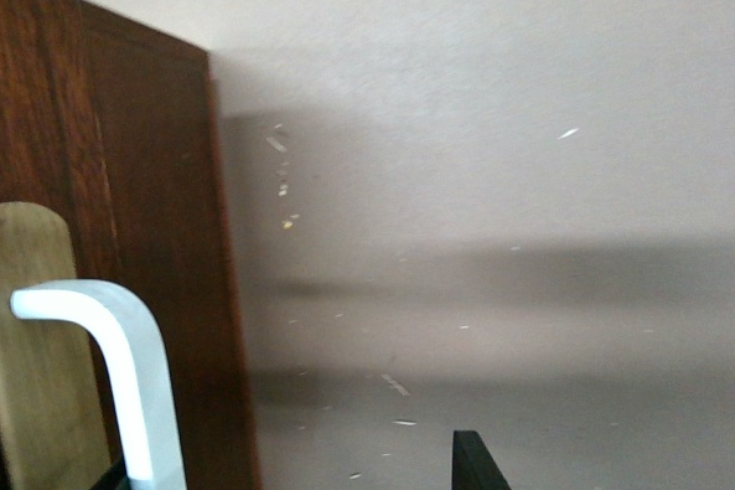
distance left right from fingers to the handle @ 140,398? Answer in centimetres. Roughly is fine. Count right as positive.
-4

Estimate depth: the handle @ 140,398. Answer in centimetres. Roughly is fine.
12

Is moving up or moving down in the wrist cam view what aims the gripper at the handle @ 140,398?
up

